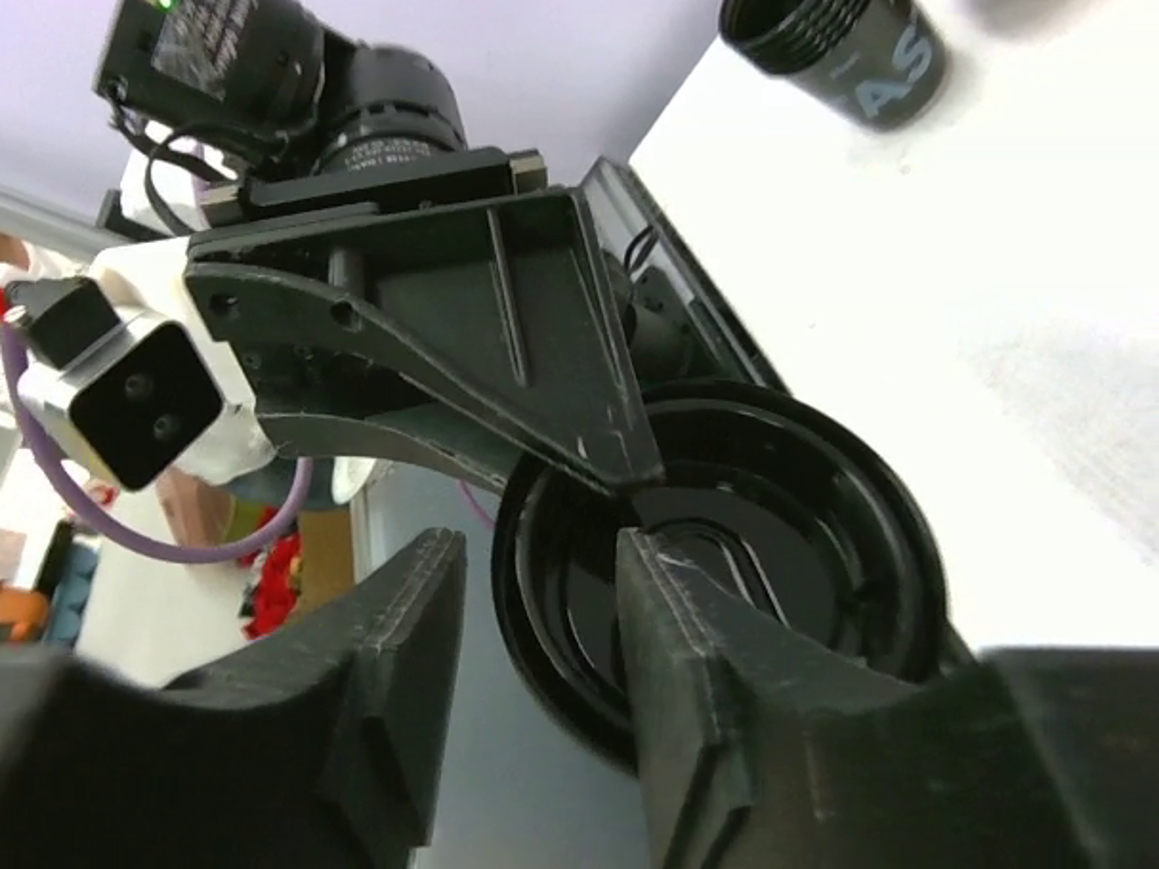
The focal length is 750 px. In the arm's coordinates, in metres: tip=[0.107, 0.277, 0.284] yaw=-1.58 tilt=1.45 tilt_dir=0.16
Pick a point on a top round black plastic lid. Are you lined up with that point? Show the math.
Top round black plastic lid: pixel (779, 501)
Where the gripper would land if lowered vertically: (1100, 660)
Gap right in the picture ≈ 0.016 m (measured in the arm's xy plane; from this camera angle, the point appears left of the landing spot)
Gap up in the picture ≈ 0.010 m
Picture right, in the arm's axes = (cos(yaw), sin(yaw)) = (cos(-1.58), sin(-1.58)) = (-0.009, -1.000)
Picture up, in the arm's axes = (-sin(yaw), cos(yaw)) = (1.000, -0.009)
Move = gap right * picture right + gap up * picture up = 0.016 * (-0.009, -1.000) + 0.010 * (1.000, -0.009) = (0.010, -0.016) m
New position = tip + move = (0.107, 0.277) + (0.010, -0.016) = (0.117, 0.261) m
Distance to move = sqrt(0.010^2 + (-0.016)^2) = 0.019 m
Lined up (within 0.02 m)? 0.019 < 0.02, so yes
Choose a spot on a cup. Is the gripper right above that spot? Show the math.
Cup: pixel (829, 23)
Where the gripper would land if lowered vertically: (1100, 660)
Gap right in the picture ≈ 0.005 m (measured in the arm's xy plane; from this camera angle, the point appears left of the landing spot)
Gap up in the picture ≈ 0.312 m
Picture right, in the arm's axes = (cos(yaw), sin(yaw)) = (cos(-1.58), sin(-1.58)) = (-0.009, -1.000)
Picture up, in the arm's axes = (-sin(yaw), cos(yaw)) = (1.000, -0.009)
Move = gap right * picture right + gap up * picture up = 0.005 * (-0.009, -1.000) + 0.312 * (1.000, -0.009) = (0.312, -0.008) m
New position = tip + move = (0.107, 0.277) + (0.312, -0.008) = (0.419, 0.269) m
Distance to move = sqrt(0.312^2 + (-0.008)^2) = 0.312 m
Lined up (within 0.02 m)? 0.312 >= 0.02, so no
